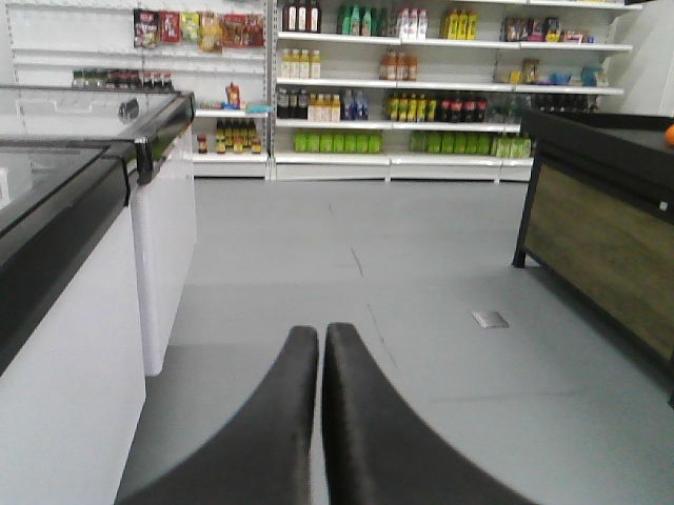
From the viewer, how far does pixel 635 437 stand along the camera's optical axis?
1.510m

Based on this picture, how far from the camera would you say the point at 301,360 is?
0.320 ft

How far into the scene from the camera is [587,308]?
2244mm

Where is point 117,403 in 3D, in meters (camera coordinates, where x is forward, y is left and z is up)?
(0.844, 0.333, -0.279)

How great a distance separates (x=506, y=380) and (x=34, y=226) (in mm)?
1591

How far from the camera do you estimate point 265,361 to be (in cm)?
177.8

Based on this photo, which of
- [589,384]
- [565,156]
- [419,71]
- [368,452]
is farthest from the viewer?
[419,71]

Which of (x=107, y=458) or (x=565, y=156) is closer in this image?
(x=107, y=458)

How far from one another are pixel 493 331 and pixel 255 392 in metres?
2.094

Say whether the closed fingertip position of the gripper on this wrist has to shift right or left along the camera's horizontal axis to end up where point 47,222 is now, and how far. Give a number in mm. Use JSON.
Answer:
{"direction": "left", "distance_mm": 289}

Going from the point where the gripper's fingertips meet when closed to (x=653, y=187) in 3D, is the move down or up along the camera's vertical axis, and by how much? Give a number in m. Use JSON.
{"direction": "up", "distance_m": 0.168}

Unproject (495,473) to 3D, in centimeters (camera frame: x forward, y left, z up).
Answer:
(136.3, -44.2, -63.3)

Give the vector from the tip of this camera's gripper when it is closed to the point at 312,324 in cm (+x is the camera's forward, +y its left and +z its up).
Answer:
(189.2, 5.0, -33.5)

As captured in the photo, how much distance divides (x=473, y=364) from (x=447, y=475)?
73.75 inches

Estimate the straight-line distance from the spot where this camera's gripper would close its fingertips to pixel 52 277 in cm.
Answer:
51.2

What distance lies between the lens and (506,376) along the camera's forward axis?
1.764 m

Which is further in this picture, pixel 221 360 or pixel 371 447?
pixel 221 360

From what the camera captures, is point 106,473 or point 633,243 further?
point 633,243

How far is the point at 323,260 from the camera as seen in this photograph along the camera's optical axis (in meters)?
2.598

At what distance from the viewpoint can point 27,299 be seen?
0.489 m

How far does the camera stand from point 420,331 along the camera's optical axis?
6.571 ft

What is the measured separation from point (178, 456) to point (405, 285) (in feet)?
4.283

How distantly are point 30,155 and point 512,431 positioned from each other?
1404 mm

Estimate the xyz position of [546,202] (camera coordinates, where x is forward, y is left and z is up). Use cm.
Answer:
(237.4, -100.1, 12.6)

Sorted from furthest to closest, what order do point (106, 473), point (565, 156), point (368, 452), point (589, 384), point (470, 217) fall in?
point (470, 217), point (565, 156), point (589, 384), point (106, 473), point (368, 452)

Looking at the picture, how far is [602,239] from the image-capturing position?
1.992m

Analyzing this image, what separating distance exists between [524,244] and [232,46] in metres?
2.626
